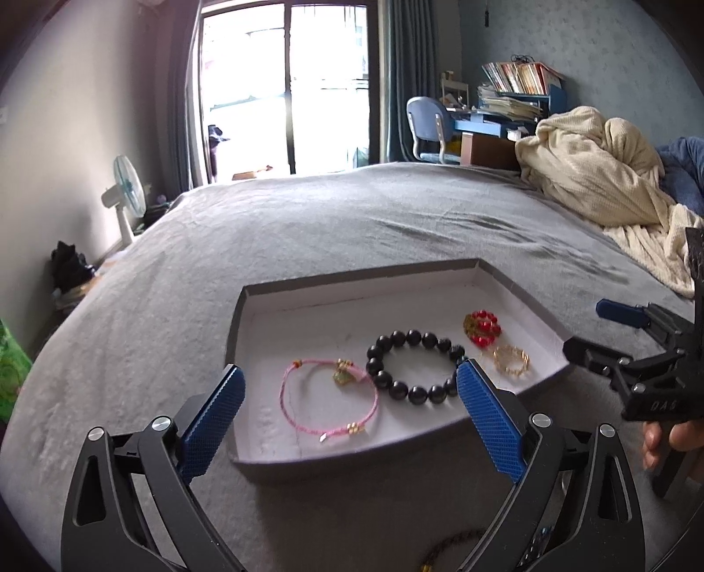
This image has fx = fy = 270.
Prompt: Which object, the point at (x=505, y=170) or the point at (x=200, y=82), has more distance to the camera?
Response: The point at (x=200, y=82).

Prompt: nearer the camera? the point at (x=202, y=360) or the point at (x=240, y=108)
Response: The point at (x=202, y=360).

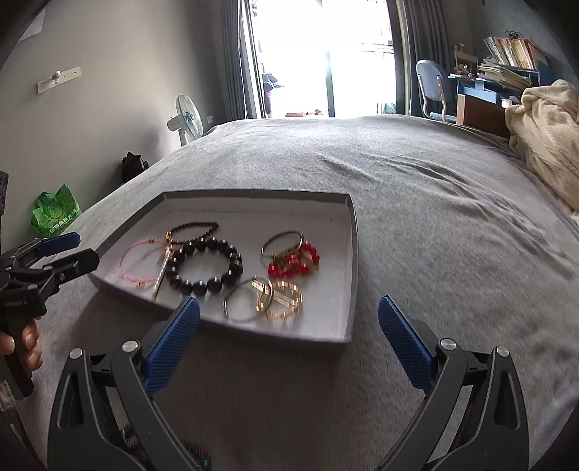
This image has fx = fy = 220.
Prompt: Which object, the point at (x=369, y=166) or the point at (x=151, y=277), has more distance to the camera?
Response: The point at (x=369, y=166).

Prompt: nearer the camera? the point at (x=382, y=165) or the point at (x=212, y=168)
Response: The point at (x=382, y=165).

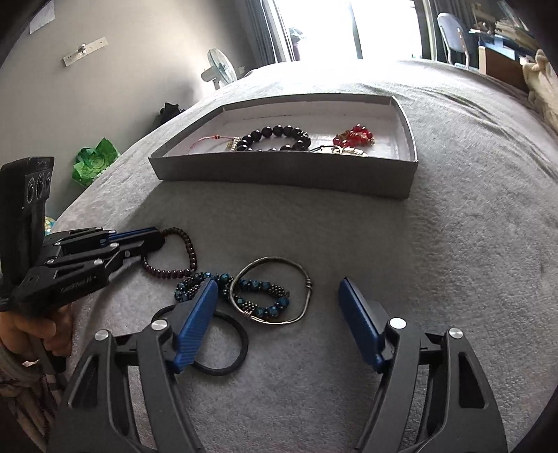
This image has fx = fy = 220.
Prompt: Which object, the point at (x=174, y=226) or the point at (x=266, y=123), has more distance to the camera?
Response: The point at (x=266, y=123).

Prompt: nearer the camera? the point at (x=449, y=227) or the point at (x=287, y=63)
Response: The point at (x=449, y=227).

